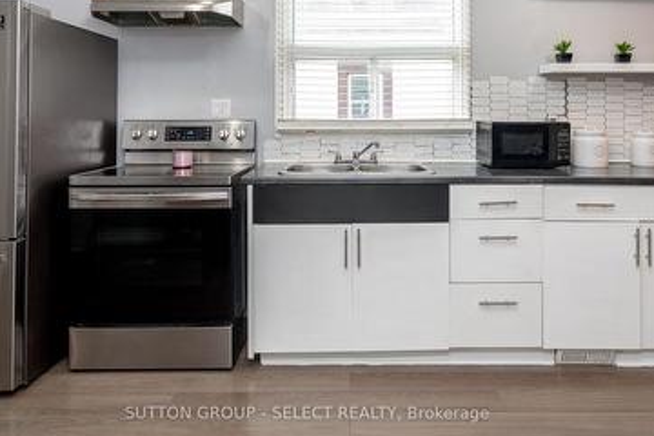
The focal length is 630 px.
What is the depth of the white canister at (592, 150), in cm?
324.6
